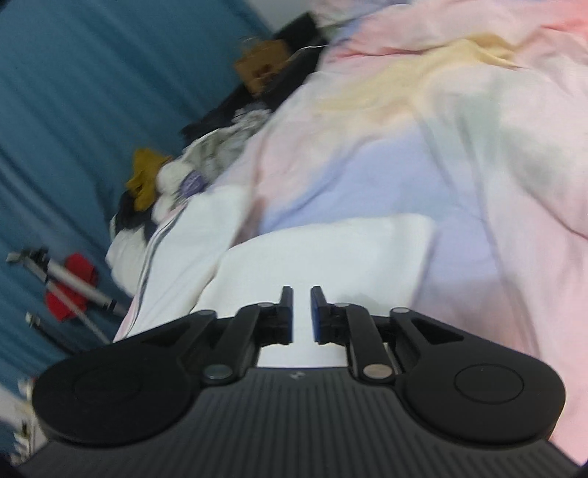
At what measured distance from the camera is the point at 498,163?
217 millimetres

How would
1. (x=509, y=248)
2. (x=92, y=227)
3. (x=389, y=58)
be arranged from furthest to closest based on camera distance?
(x=92, y=227) → (x=389, y=58) → (x=509, y=248)

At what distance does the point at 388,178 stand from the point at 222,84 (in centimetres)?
140.0

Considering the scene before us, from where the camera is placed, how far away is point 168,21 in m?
1.044

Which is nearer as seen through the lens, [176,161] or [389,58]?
[389,58]

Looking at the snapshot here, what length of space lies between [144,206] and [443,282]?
1076mm

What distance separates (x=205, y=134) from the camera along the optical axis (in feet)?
3.556

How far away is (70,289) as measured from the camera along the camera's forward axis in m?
1.042

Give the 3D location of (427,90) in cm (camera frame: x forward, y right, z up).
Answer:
(30.9, 17.6, 19.3)

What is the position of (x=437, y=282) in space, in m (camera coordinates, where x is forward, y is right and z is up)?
(0.214, 0.121, -0.046)

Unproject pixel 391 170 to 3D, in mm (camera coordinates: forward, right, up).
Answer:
(300, 108, 71)

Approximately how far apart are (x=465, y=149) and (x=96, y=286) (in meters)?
1.731

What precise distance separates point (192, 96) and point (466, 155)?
4.731 ft

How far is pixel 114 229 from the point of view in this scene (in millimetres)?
1189

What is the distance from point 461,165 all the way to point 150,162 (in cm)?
113.1

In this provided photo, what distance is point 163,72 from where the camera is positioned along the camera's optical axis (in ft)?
3.785

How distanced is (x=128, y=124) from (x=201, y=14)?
2.491 ft

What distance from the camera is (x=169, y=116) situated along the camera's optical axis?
1263 millimetres

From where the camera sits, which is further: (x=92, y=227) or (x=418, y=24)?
(x=92, y=227)

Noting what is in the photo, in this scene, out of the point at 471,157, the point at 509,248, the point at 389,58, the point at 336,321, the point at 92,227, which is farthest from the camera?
the point at 92,227

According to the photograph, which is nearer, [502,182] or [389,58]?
[502,182]

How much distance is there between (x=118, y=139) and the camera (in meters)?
1.156

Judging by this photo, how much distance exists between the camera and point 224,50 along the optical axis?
1277 millimetres
